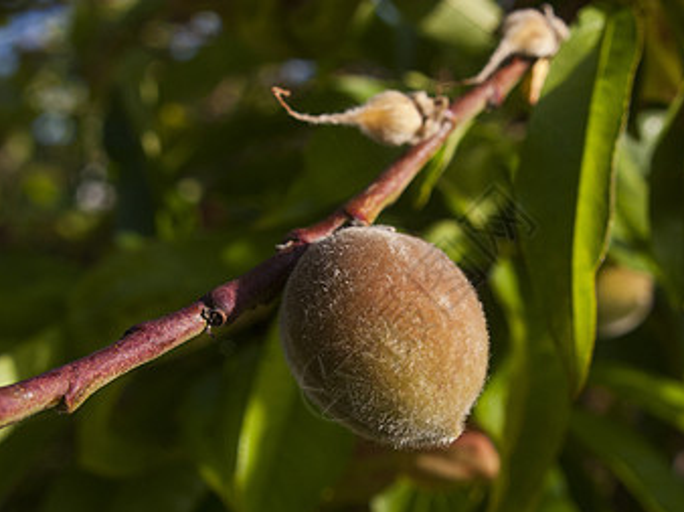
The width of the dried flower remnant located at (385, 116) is 0.3 inches.
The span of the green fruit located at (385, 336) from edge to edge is 1.2 inches.
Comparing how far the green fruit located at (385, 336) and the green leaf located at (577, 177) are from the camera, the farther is the green leaf.
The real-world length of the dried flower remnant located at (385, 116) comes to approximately 0.9 inches.
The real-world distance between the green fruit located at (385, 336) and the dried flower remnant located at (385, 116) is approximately 1.2 inches.
